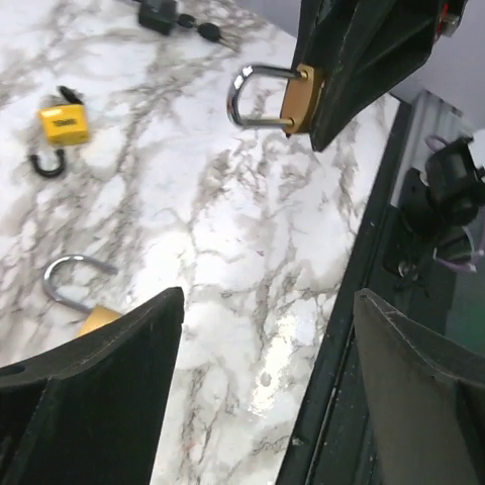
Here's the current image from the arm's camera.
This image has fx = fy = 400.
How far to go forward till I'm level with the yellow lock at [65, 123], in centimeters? 30.4
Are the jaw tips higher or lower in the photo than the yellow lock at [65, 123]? lower
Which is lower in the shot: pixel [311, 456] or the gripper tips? pixel [311, 456]
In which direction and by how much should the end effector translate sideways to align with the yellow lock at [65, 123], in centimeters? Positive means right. -23.8
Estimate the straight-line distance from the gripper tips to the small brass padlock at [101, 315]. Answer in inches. 11.3
